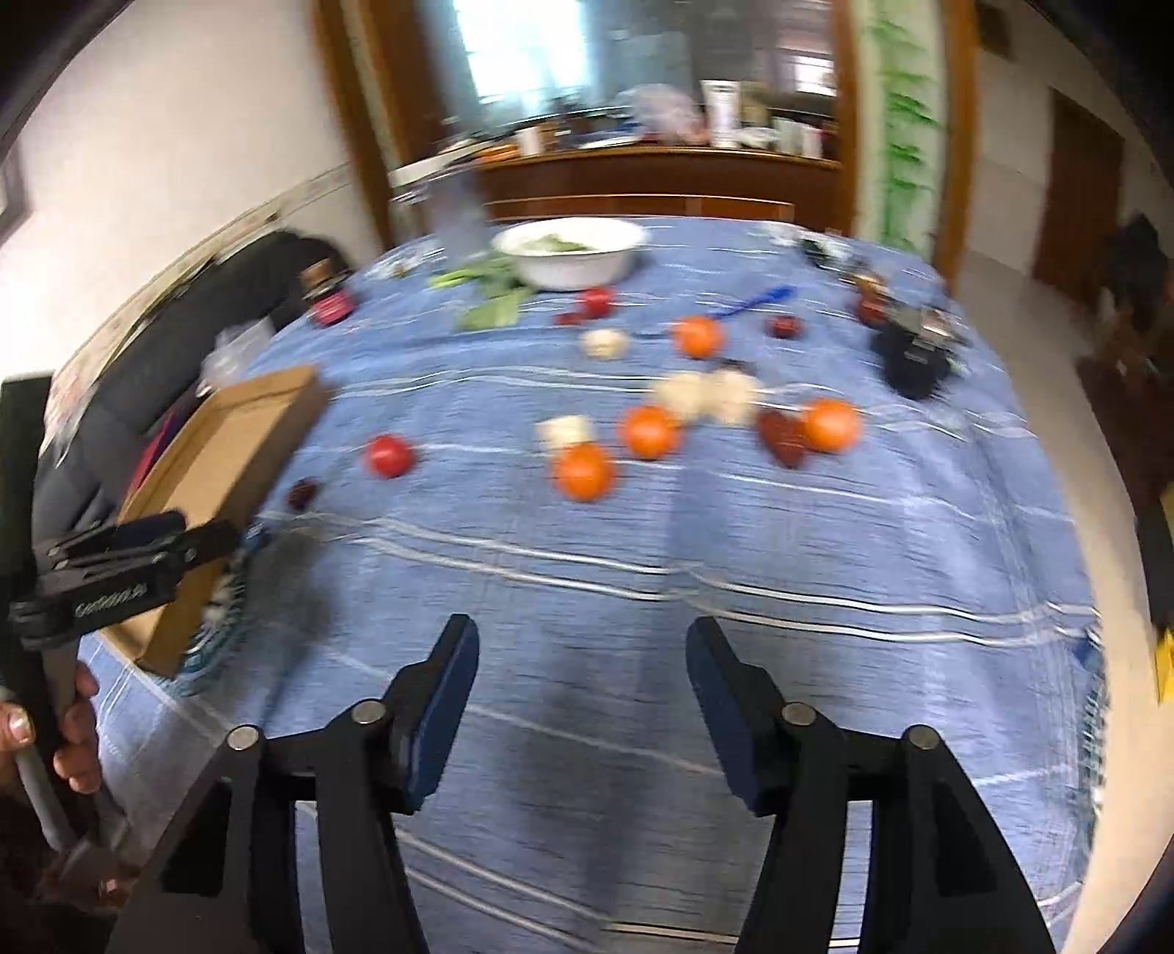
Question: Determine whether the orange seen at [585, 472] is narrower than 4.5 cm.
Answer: Yes

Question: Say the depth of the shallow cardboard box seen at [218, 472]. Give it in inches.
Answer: The shallow cardboard box seen at [218, 472] appears at a camera distance of 13.4 in.

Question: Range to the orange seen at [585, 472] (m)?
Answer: The distance from the camera to the orange seen at [585, 472] is 0.234 m.

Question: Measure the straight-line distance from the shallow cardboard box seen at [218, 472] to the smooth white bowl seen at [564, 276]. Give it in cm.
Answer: In the real scene, the shallow cardboard box seen at [218, 472] and the smooth white bowl seen at [564, 276] are separated by 39.6 cm, point to point.

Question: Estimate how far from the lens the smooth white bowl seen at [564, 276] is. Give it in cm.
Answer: The z-distance from the camera to the smooth white bowl seen at [564, 276] is 39.4 cm.

